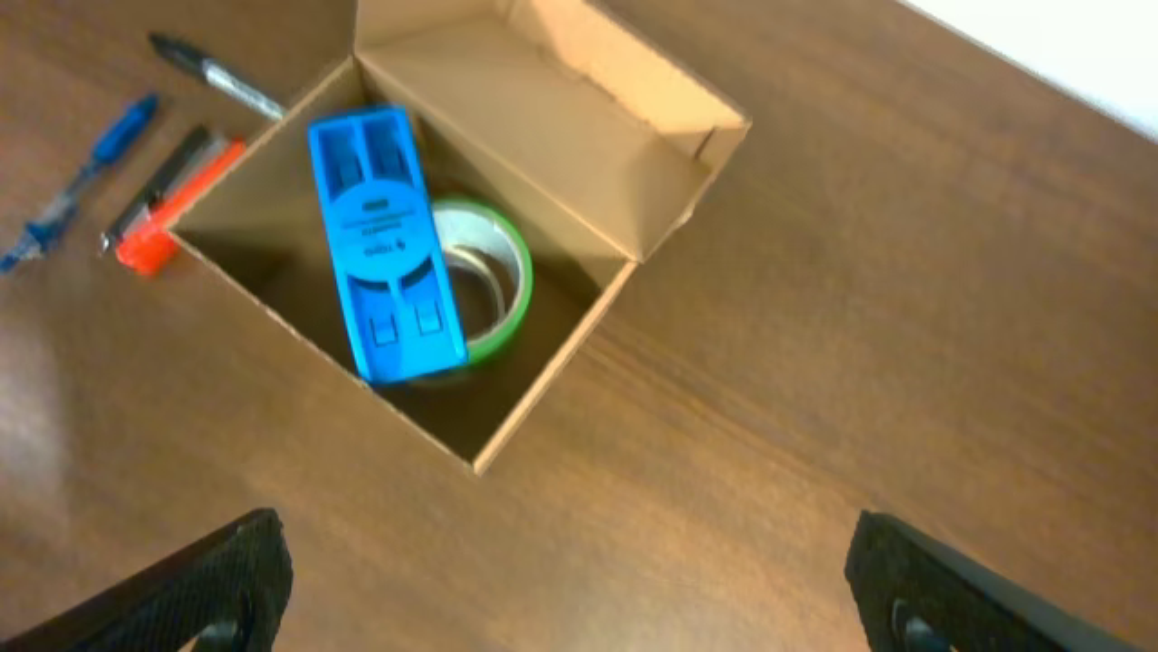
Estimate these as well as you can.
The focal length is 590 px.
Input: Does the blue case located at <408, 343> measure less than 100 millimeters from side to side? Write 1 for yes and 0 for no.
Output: 1
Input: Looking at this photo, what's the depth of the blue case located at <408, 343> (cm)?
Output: 29.6 centimeters
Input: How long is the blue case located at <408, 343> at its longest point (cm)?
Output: 14.4 centimeters
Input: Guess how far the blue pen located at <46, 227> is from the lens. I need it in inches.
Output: 14.3 inches
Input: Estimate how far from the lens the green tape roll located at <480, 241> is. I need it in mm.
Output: 356 millimeters
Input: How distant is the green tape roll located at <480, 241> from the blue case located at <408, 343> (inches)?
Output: 3.5 inches
